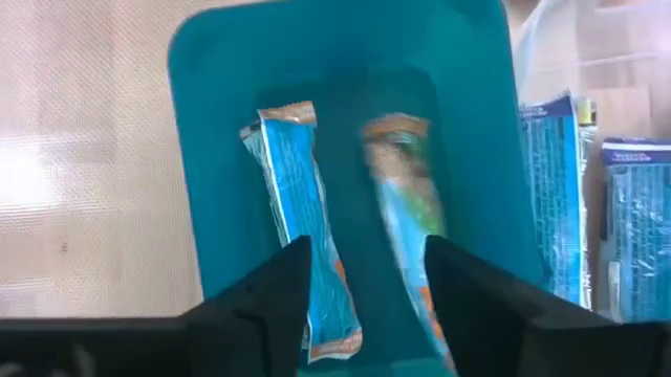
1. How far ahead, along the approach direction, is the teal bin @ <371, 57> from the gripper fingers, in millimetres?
It's 94 millimetres.
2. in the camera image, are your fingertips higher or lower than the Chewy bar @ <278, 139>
In the camera image, the fingertips appear lower than the Chewy bar @ <278, 139>.
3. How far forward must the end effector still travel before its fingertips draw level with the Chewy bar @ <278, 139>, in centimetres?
Estimated 7.5 centimetres.
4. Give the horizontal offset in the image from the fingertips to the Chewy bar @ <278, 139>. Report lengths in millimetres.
Close to 39 millimetres to the left.
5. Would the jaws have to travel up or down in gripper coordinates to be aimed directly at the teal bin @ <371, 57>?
You'd move up.
